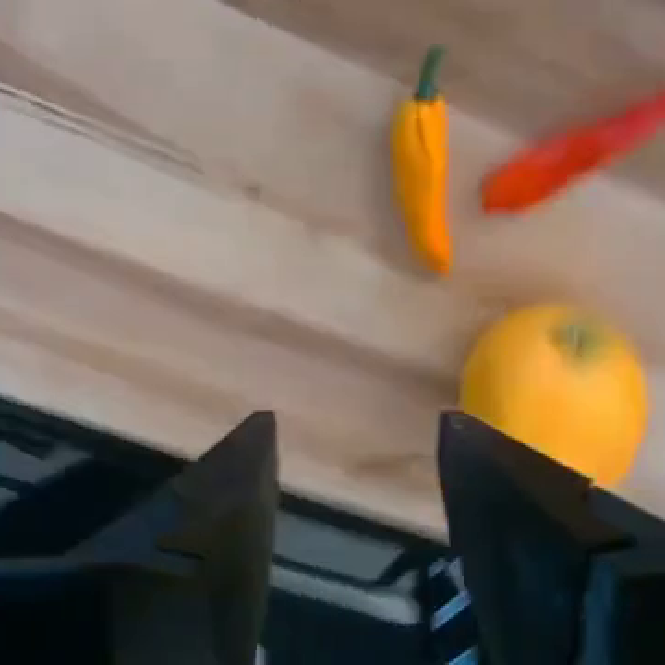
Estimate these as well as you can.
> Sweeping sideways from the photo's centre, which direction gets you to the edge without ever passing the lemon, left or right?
Left
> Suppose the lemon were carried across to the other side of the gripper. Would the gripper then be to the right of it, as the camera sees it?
Yes
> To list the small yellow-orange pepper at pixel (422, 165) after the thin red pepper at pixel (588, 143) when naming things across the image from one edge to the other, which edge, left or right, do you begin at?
Right
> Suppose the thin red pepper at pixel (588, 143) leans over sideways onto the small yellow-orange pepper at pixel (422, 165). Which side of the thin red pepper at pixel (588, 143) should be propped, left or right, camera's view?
Left
